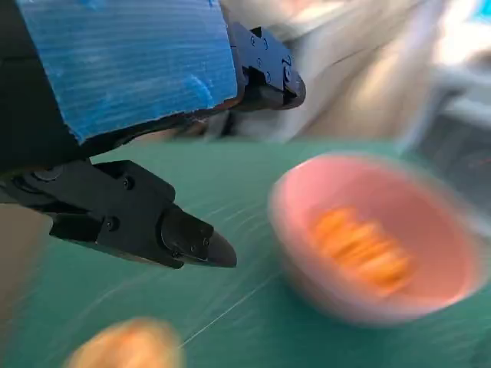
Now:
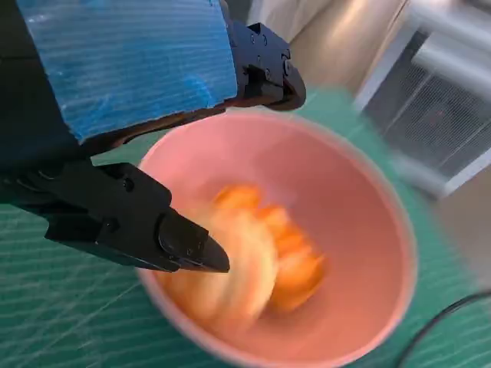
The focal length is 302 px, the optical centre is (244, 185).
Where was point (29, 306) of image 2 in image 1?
[192, 295]
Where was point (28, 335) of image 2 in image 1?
[195, 313]
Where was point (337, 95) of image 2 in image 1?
[388, 148]
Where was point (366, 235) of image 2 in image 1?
[433, 245]
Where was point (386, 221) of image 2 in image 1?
[447, 233]
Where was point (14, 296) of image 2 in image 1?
[181, 288]
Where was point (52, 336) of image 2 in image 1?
[210, 315]
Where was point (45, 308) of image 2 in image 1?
[202, 297]
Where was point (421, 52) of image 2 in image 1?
[456, 108]
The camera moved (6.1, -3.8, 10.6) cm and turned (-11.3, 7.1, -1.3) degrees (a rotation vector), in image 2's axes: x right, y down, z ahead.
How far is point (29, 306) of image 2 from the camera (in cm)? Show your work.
Same point in image 1: (192, 295)
Lens distortion: small
Without the rotation = (192, 295) rotated by (11.3, -7.1, 1.3) degrees = (154, 232)
Disparity in x = 154 - 29 = 125 px
Pixels from centre = 154 - 244 = -90 px
Depth = (focal length * move right - pixels from centre * move ahead) / disparity = (302 * 6.1 - (-90) * 10.6) / 125 = (1842.2 - (-954)) / 125 = 2796.2 / 125 = 22.4 cm
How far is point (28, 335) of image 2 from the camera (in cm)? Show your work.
Same point in image 1: (195, 313)
Lens distortion: small
Without the rotation = (195, 313) rotated by (11.3, -7.1, 1.3) degrees = (158, 248)
Disparity in x = 158 - 28 = 130 px
Pixels from centre = 158 - 244 = -86 px
Depth = (focal length * move right - pixels from centre * move ahead) / disparity = (302 * 6.1 - (-86) * 10.6) / 130 = (1842.2 - (-911.6)) / 130 = 2753.8 / 130 = 21.2 cm
